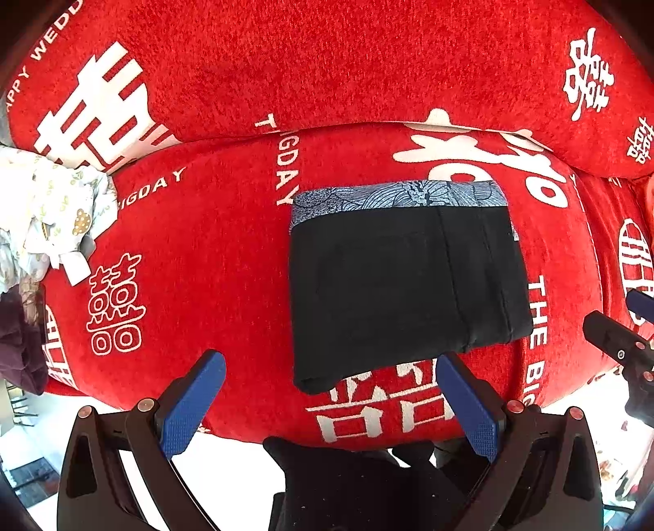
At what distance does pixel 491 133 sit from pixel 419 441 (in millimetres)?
553

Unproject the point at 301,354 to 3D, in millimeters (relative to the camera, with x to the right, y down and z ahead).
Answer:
(-28, 77, 243)

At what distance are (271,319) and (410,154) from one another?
324 millimetres

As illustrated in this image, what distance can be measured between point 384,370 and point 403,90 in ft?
1.25

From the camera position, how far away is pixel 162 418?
0.211 feet

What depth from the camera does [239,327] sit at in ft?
1.08

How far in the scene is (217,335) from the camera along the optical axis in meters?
0.33

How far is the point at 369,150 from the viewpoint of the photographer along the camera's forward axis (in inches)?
14.10

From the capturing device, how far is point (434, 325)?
23.3cm

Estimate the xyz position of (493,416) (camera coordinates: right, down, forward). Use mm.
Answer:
(56, 48, 62)

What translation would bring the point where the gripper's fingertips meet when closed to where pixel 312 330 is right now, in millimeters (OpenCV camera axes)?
(-17, 18, 115)

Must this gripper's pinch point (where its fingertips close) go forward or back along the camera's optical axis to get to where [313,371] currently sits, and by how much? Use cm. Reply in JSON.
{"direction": "forward", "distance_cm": 10.6}

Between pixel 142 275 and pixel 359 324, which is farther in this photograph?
pixel 142 275

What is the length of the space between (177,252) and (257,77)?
0.978 feet

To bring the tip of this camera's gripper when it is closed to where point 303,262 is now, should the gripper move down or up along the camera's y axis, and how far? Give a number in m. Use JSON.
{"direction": "up", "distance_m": 0.050}

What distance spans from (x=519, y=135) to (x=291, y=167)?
18.63 inches

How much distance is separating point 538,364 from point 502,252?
0.696ft

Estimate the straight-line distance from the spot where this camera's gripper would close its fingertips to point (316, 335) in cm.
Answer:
11.6

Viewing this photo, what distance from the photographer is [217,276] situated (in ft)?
1.14

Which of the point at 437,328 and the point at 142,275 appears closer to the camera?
the point at 437,328

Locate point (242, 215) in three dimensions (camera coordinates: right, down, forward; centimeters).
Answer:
(-13.3, -9.5, 36.1)

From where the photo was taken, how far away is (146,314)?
0.34 meters

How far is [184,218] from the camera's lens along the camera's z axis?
373 mm

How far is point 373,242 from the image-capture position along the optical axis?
254mm
